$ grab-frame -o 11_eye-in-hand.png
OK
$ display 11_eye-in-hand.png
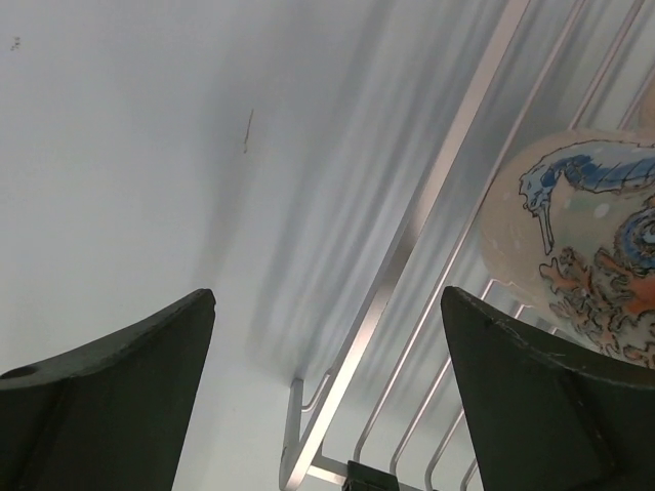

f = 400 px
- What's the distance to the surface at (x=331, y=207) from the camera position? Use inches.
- I'd say 9.5 in.
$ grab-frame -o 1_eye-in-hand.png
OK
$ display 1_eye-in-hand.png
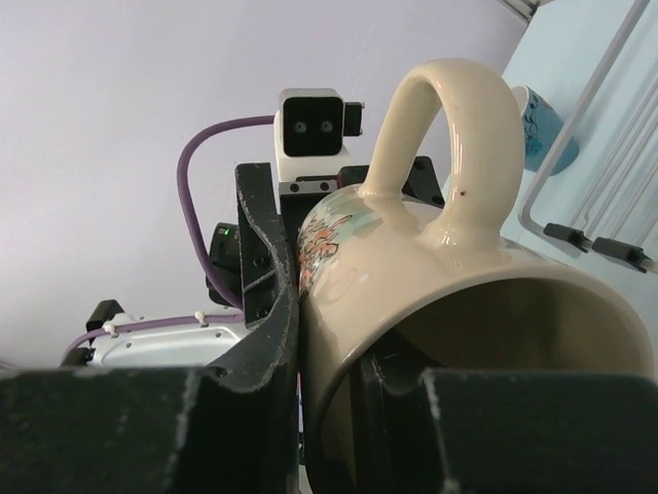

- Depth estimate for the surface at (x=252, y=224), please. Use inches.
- Close to 8.6 in.
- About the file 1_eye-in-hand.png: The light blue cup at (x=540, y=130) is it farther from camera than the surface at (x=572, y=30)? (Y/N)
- N
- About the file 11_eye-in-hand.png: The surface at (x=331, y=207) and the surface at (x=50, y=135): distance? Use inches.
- approx 6.7 in
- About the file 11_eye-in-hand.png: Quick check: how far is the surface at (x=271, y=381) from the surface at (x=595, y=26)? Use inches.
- About 11.2 in.
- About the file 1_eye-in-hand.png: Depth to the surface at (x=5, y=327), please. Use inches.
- The depth is 27.2 in.
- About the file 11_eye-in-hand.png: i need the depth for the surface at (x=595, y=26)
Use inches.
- 8.4 in or so.
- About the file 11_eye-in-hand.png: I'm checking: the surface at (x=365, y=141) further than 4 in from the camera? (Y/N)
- Y
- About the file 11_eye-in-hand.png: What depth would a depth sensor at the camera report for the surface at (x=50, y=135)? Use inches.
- 9.2 in.
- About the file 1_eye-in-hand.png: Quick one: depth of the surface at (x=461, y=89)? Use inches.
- Around 3.6 in.
